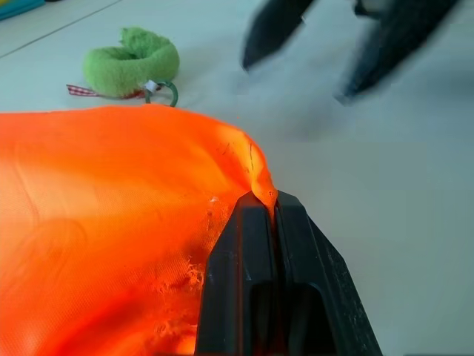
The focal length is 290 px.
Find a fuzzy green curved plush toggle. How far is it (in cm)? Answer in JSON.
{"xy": [117, 72], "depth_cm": 19.0}
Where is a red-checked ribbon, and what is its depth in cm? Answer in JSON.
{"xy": [76, 90], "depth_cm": 20.9}
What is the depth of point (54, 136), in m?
0.131
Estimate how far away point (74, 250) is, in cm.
10.0
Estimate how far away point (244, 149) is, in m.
0.107
